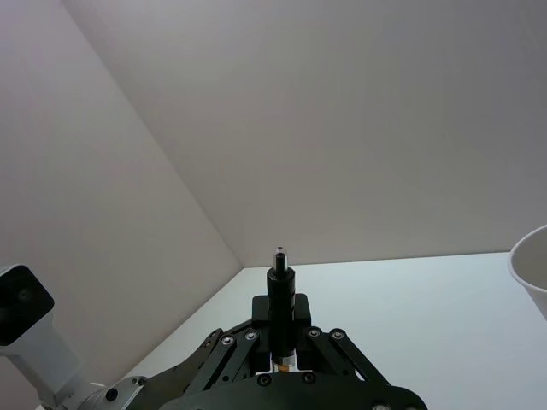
<question>is the surface at (x=289, y=186) further away than 40 centimetres from cam
Reply YES or NO.</question>
<answer>YES.</answer>
<question>Work out how far the surface at (x=173, y=55) is from the camera's viewpoint.</question>
<answer>59.9 centimetres.</answer>
<question>How far apart are the surface at (x=405, y=291) and the black cap at (x=281, y=295) in real space, point to point?</question>
<answer>36.8 centimetres.</answer>
